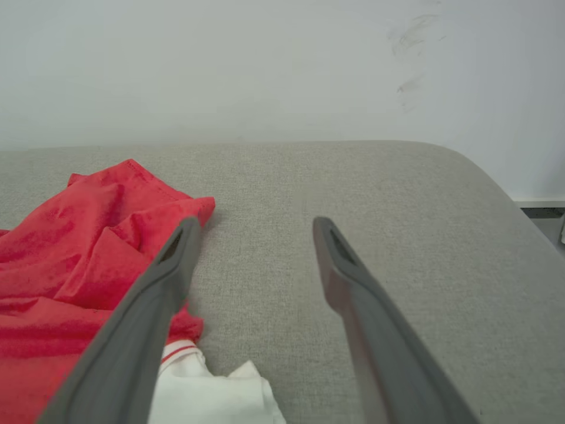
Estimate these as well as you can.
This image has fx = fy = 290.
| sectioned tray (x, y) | no sectioned tray visible |
